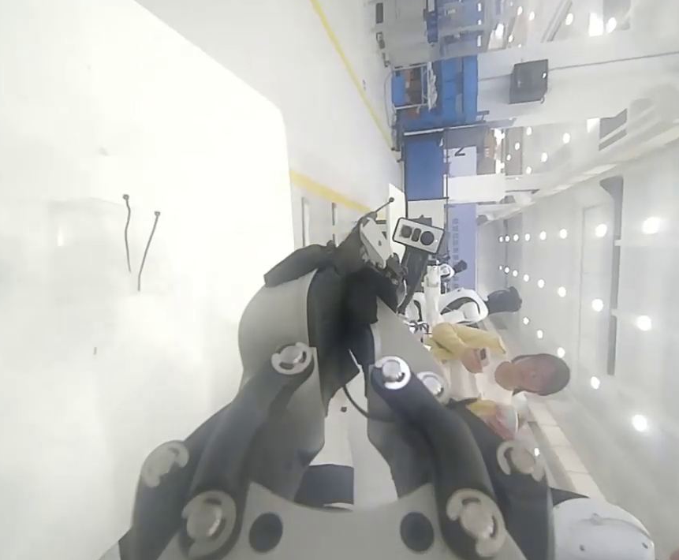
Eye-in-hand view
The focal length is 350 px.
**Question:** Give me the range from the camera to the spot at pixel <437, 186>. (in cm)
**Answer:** 623.9 cm

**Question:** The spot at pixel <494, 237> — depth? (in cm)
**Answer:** 773.6 cm

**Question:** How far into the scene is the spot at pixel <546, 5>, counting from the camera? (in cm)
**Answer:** 601.6 cm

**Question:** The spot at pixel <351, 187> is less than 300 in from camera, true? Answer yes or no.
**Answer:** yes

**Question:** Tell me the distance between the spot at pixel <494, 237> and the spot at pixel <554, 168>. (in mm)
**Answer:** 1767 mm

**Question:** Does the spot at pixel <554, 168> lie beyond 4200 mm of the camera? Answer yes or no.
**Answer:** yes

